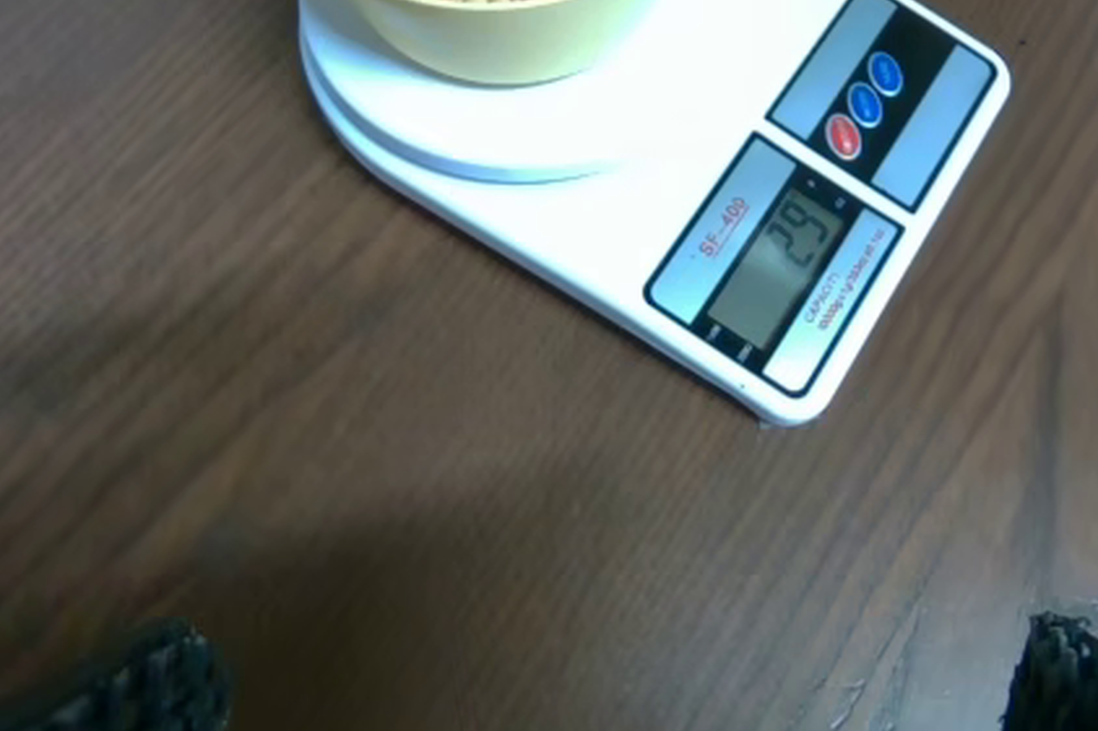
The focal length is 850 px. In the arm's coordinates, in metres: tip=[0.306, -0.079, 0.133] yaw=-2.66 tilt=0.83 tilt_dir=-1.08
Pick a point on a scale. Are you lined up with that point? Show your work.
Scale: at (714, 180)
Spot straight below the gripper: (622, 696)
Offset right in the picture ≈ 0.026 m
Offset up in the picture ≈ 0.144 m
Picture right, in the arm's axes = (cos(yaw), sin(yaw)) = (cos(-2.66), sin(-2.66)) = (-0.886, -0.463)
Picture up, in the arm's axes = (-sin(yaw), cos(yaw)) = (0.463, -0.886)
Move = offset right × picture right + offset up × picture up = 0.026 × (-0.886, -0.463) + 0.144 × (0.463, -0.886) = (0.044, -0.140) m
New position = tip + move = (0.306, -0.079) + (0.044, -0.140) = (0.350, -0.219) m
Length of the move = √(0.044² + (-0.140)²) = 0.147 m
Lined up (within 0.02 m)? 0.147 ≥ 0.02, so no
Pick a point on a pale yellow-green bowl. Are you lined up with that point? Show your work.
Pale yellow-green bowl: at (495, 42)
Spot straight below the gripper: (622, 696)
Offset right in the picture ≈ -0.034 m
Offset up in the picture ≈ 0.155 m
Picture right, in the arm's axes = (cos(yaw), sin(yaw)) = (cos(-2.66), sin(-2.66)) = (-0.886, -0.463)
Picture up, in the arm's axes = (-sin(yaw), cos(yaw)) = (0.463, -0.886)
Move = offset right × picture right + offset up × picture up = -0.034 × (-0.886, -0.463) + 0.155 × (0.463, -0.886) = (0.102, -0.122) m
New position = tip + move = (0.306, -0.079) + (0.102, -0.122) = (0.408, -0.201) m
Length of the move = √(0.102² + (-0.122)²) = 0.159 m
Lined up (within 0.02 m)? 0.159 ≥ 0.02, so no
